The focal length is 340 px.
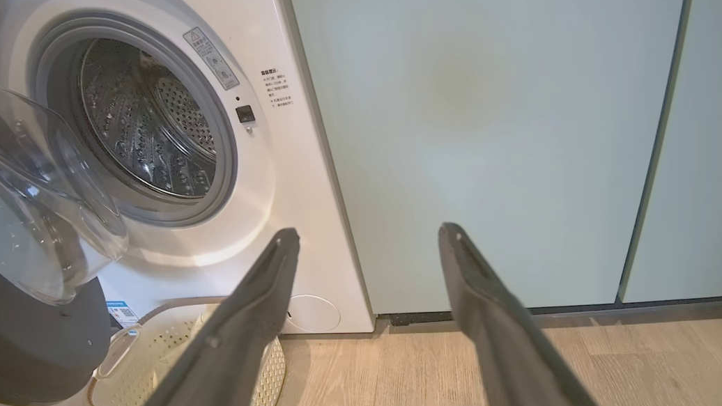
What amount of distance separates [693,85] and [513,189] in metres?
0.23

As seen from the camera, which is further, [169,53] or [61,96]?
[61,96]

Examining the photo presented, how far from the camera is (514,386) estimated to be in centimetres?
6.2

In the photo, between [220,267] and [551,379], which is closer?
[551,379]

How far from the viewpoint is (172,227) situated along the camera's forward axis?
0.61m

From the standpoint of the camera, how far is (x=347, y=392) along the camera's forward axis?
0.61 meters

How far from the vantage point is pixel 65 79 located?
50.3cm

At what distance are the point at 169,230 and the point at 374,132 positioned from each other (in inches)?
16.59

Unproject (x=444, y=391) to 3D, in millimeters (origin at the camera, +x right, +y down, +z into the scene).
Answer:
(140, 319, 578)

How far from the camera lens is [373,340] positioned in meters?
0.69

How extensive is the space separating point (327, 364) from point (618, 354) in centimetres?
51.9

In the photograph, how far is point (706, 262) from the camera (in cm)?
49.3

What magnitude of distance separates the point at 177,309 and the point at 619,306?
81.1cm

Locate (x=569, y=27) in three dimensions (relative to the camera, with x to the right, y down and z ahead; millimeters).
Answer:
(225, -189, 350)

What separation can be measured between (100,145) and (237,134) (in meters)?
0.30

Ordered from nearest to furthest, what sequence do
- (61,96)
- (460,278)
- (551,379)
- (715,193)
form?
1. (551,379)
2. (460,278)
3. (715,193)
4. (61,96)

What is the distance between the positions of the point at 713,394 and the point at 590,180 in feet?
1.32

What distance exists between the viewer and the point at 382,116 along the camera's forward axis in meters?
0.43

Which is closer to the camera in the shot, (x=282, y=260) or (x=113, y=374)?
(x=282, y=260)

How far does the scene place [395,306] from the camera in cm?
61.9

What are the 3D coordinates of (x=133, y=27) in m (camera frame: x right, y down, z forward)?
(-0.287, -0.221, 0.419)

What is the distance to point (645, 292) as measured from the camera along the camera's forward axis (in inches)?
21.27

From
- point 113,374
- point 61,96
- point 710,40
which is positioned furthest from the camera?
point 113,374
